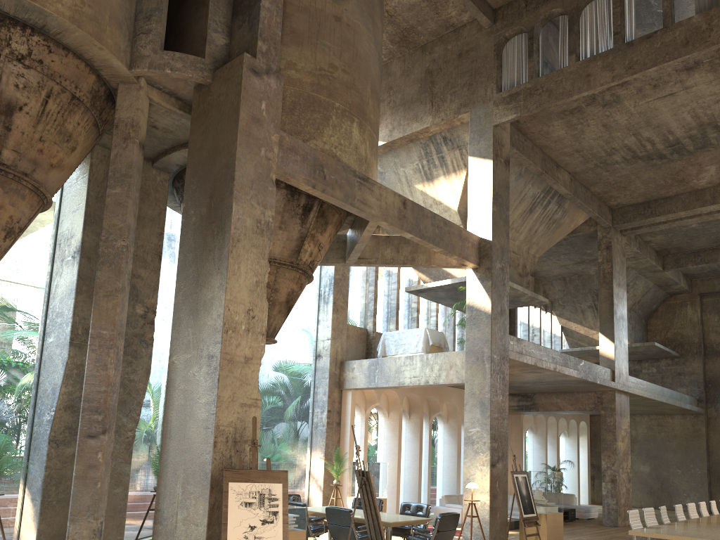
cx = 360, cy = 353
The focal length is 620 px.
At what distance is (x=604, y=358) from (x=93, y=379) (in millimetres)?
15023

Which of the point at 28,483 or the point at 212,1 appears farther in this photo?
the point at 28,483

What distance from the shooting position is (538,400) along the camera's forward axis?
765 inches

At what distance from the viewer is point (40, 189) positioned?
783 centimetres

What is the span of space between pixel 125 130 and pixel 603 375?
1422 cm

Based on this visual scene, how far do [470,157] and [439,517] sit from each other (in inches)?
315

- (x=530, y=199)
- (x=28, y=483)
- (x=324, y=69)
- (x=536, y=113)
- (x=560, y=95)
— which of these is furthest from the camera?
(x=530, y=199)

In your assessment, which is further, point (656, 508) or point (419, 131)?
point (656, 508)

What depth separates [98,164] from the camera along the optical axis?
31.7ft

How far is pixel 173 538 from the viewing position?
22.9 feet

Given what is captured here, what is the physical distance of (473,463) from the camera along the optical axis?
12.3 meters

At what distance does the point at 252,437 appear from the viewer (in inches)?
267

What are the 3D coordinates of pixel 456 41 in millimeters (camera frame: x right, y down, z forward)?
(2230, -7206, 14252)

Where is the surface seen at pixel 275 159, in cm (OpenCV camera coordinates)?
(-106, -244, 775)

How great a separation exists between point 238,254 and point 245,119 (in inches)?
66.0

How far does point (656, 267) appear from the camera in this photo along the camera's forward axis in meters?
22.3

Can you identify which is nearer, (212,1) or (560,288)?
(212,1)

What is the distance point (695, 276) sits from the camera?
2500 centimetres

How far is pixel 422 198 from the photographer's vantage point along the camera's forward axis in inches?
623

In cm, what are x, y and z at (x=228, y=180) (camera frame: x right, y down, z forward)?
(-155, -204, 729)

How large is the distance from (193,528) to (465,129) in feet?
36.8

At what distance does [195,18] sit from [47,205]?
4.15 metres

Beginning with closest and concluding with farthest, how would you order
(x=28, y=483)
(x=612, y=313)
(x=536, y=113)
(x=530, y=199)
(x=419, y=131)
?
1. (x=28, y=483)
2. (x=536, y=113)
3. (x=419, y=131)
4. (x=530, y=199)
5. (x=612, y=313)
